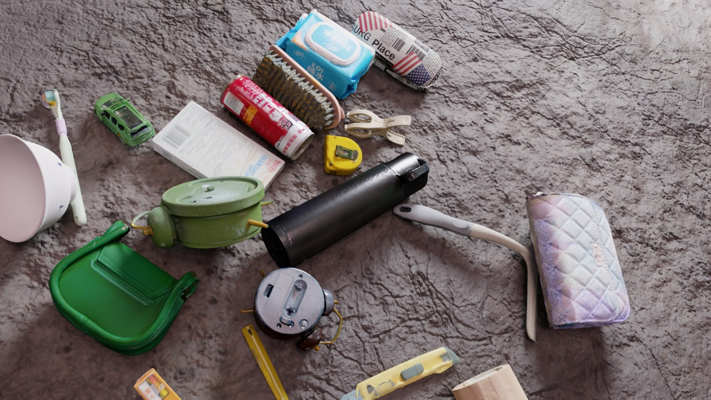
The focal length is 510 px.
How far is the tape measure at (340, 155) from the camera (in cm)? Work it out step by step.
Edge pixels: (343, 136), (343, 176)
Real size across the view ≈ 5.7 cm
Apparent size = 176 − 136 = 40 px
Distance = focal length × real size / apparent size = 510 × 5.7 / 40 = 72.7 cm
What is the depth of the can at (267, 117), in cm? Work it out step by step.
Edge pixels: (228, 85), (306, 148)
Real size across the view ≈ 14.2 cm
Apparent size = √((306 − 228)² + (148 − 85)²) = 100 px
Distance = focal length × real size / apparent size = 510 × 14.2 / 100 = 72.4 cm
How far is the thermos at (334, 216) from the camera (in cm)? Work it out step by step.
Edge pixels: (267, 251), (428, 166)
Real size across the view ≈ 24.3 cm
Apparent size = √((428 − 267)² + (251 − 166)²) = 182 px
Distance = focal length × real size / apparent size = 510 × 24.3 / 182 = 68.1 cm
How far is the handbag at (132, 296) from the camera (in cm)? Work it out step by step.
Edge pixels: (63, 258), (166, 333)
Real size across the view ≈ 14.2 cm
Apparent size = √((166 − 63)² + (333 − 258)²) = 127 px
Distance = focal length × real size / apparent size = 510 × 14.2 / 127 = 57.0 cm
